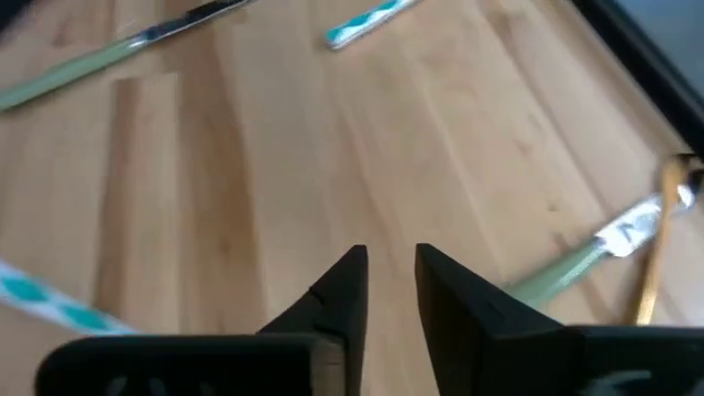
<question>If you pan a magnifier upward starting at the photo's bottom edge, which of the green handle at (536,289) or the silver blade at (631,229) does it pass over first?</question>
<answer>The green handle</answer>
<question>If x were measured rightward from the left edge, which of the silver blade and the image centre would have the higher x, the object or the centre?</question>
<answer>The object</answer>
